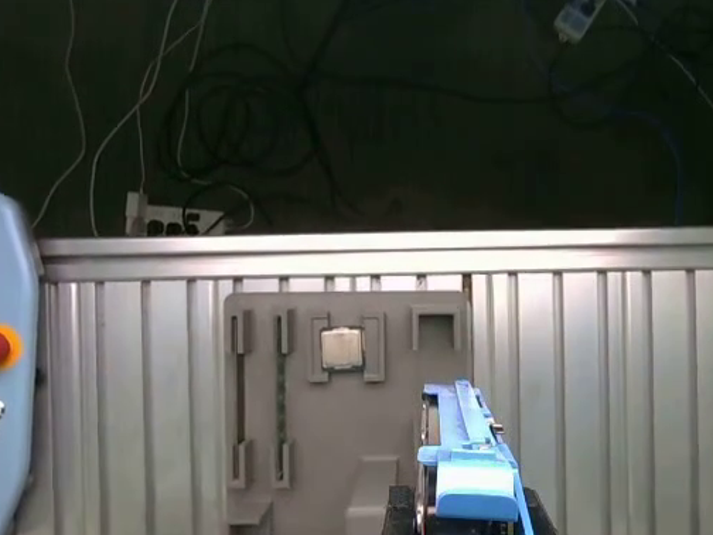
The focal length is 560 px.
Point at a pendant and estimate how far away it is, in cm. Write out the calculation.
Position in the image: (3, 387)
Edges: (11, 198), (11, 527)
Size in pixels = 527 - 198 = 329 px
Actual size ~ 26.7 cm
Distance from the camera = focal length * actual size / size in pixels = 560 * 26.7 / 329 = 45.4 cm
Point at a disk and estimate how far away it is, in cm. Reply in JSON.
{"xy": [470, 477], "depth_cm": 13.3}
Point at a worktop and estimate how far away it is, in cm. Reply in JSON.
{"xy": [689, 399], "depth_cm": 49.0}
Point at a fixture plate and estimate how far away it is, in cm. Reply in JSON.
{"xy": [337, 415], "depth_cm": 47.3}
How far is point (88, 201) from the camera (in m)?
1.29
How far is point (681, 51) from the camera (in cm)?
131.1
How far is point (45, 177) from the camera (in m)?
1.30
